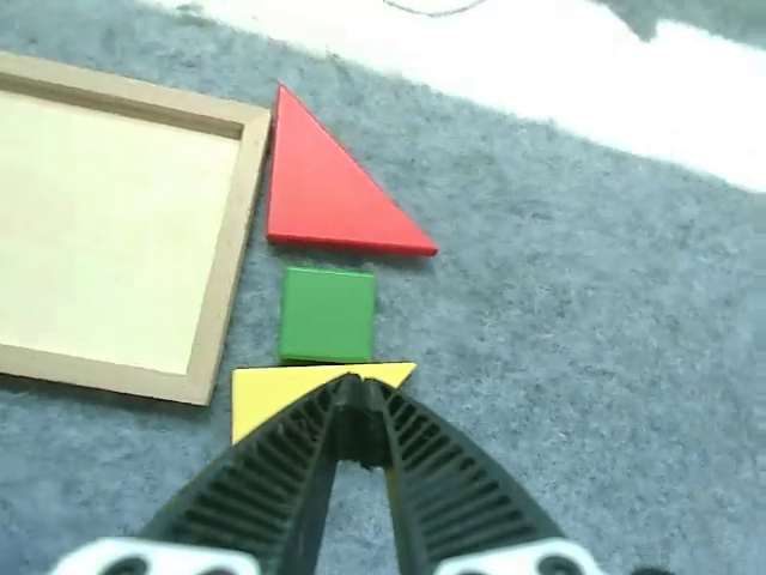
Would the square wooden tray @ (128,176) mostly fit inside a crop of the image's right half? -> no
Which vertical edge of the frame is not the closest one to the yellow triangle @ (261,389), right or left? -> right
